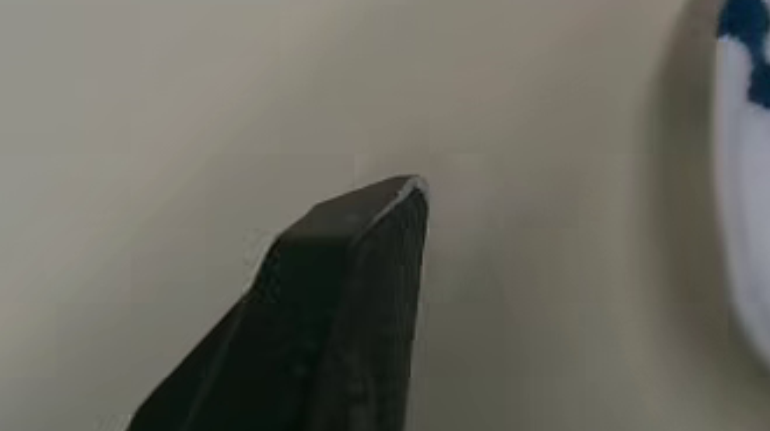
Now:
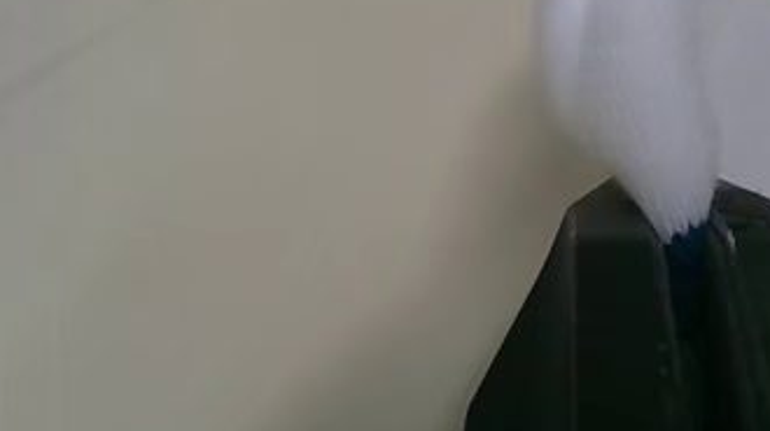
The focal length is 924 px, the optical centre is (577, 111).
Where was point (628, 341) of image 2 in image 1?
on the gripper
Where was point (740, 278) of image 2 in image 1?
on the gripper
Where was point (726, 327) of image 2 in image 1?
on the gripper
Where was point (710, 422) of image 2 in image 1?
on the gripper
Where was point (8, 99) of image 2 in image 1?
out of view
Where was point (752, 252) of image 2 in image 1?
on the gripper
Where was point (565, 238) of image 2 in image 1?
on the gripper
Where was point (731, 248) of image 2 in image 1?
on the gripper
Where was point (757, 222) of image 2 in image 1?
on the gripper
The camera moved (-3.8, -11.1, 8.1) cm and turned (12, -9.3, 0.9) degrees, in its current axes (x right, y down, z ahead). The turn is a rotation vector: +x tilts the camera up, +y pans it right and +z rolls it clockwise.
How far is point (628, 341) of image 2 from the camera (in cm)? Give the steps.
In image 1: it moves with the camera, so can't triangulate
Depth: about 6.5 cm
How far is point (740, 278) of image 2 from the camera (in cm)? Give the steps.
In image 1: it moves with the camera, so can't triangulate
Depth: about 7.0 cm
